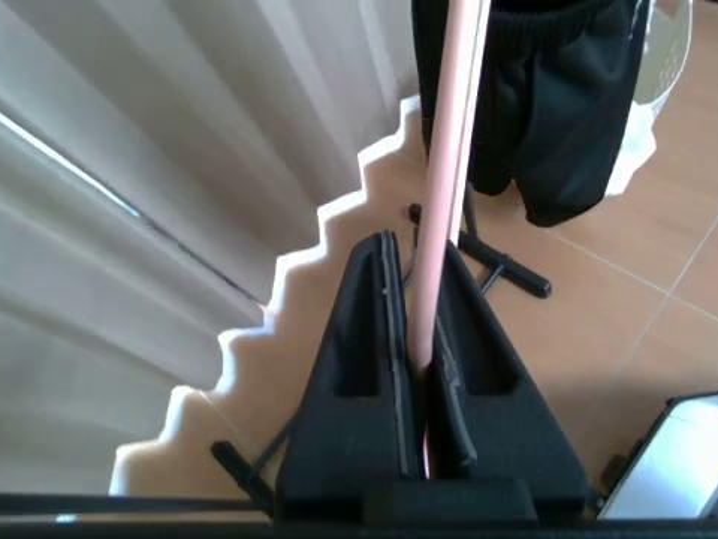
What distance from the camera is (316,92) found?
1.133 metres

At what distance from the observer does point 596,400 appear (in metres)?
1.005

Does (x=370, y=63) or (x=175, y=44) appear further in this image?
(x=370, y=63)

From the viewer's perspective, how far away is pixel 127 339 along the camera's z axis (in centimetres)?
103.0

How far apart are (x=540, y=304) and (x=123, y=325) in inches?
36.24

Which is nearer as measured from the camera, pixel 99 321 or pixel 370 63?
pixel 99 321

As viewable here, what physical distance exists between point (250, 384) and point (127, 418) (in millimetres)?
294

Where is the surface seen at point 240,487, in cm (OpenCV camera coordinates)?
(-27.9, 51.5, 114.8)

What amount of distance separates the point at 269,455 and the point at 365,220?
0.661 metres

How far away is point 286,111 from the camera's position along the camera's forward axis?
1095 mm

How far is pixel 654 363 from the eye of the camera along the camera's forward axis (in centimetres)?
100.0

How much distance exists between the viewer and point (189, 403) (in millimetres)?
1291

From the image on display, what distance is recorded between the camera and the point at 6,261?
0.775 metres

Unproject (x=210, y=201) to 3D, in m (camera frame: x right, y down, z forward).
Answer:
(-0.320, -0.146, 1.060)

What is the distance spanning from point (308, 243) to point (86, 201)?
2.075 feet

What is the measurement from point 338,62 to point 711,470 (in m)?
1.051

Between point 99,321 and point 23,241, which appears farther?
point 99,321

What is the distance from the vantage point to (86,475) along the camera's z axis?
1.157 m

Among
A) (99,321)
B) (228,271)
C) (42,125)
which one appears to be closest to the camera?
(42,125)

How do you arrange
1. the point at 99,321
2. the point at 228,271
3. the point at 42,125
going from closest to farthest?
the point at 42,125
the point at 99,321
the point at 228,271

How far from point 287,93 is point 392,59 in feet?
1.169

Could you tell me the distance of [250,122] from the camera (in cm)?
104.1

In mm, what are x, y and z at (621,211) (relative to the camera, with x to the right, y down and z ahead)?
(636, -139, 1164)
